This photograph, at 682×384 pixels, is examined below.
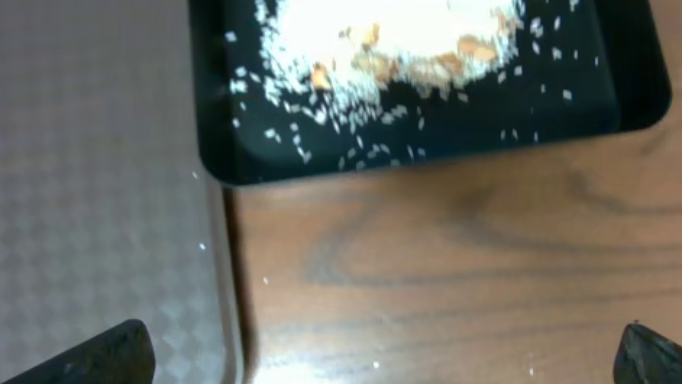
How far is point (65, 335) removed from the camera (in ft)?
0.982

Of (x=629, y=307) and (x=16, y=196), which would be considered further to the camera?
(x=16, y=196)

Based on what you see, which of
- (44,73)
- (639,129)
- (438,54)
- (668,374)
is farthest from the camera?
(44,73)

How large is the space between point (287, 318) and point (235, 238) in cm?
5.9

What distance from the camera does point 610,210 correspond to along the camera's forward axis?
28.2 centimetres

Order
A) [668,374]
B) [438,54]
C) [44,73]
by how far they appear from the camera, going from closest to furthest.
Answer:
[668,374] < [438,54] < [44,73]

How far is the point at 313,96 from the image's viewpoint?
12.09 inches

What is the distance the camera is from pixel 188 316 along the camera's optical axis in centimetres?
29.4

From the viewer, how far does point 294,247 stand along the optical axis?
29.6 centimetres

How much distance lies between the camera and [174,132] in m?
0.313

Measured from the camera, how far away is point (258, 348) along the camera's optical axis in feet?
0.949

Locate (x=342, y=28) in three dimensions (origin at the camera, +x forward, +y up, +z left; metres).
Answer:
(0.310, 0.108, -0.002)

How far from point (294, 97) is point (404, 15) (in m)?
0.091

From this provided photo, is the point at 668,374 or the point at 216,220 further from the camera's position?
the point at 216,220

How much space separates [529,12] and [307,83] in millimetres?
154

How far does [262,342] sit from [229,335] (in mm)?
21

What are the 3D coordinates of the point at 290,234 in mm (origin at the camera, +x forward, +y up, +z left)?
(298, -26, 31)

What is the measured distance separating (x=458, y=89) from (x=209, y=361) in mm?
229

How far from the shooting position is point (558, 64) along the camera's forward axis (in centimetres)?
29.5

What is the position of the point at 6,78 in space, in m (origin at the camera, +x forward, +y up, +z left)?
(0.329, 0.076, 0.222)

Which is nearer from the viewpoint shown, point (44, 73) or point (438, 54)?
point (438, 54)

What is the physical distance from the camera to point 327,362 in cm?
28.4

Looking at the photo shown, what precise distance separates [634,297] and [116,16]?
0.383 m
